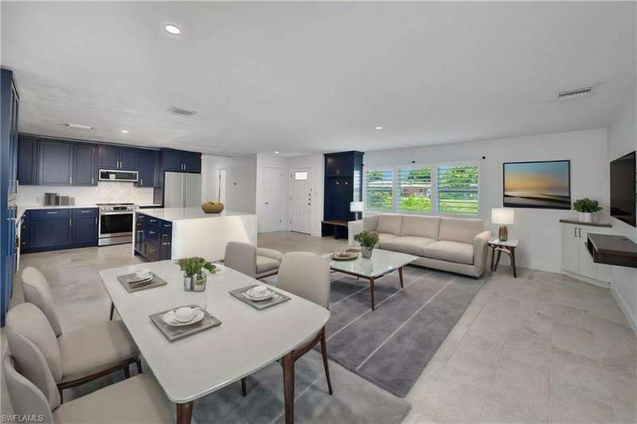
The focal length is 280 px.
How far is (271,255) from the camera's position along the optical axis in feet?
12.0

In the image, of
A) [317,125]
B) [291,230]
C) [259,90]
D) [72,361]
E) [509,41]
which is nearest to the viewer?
[72,361]

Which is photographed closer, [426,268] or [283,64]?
[283,64]

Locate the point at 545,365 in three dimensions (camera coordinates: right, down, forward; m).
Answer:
(1.84, 1.25, 2.29)

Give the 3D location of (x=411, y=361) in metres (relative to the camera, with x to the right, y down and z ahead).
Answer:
(0.76, 1.23, 2.31)

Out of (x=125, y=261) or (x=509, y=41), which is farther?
(x=125, y=261)

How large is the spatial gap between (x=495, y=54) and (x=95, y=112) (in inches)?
192

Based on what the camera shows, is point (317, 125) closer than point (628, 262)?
No

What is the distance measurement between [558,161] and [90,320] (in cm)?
702

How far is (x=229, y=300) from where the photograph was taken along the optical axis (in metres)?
1.78

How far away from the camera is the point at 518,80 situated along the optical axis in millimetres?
2668

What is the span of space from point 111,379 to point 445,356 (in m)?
2.61

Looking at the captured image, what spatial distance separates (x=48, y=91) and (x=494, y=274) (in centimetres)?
664

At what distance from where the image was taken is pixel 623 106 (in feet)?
11.0

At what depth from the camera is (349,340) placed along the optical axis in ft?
8.52

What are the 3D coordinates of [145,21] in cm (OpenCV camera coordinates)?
(-114, -125, 186)

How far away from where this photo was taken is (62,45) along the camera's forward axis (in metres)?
2.17

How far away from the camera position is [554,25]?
1827 mm

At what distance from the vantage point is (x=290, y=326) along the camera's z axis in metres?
1.45

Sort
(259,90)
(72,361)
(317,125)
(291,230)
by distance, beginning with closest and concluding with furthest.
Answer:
(72,361) < (259,90) < (317,125) < (291,230)

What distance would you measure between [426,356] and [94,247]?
23.2 ft

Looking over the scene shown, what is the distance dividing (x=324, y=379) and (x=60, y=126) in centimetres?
605

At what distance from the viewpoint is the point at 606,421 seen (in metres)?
1.75
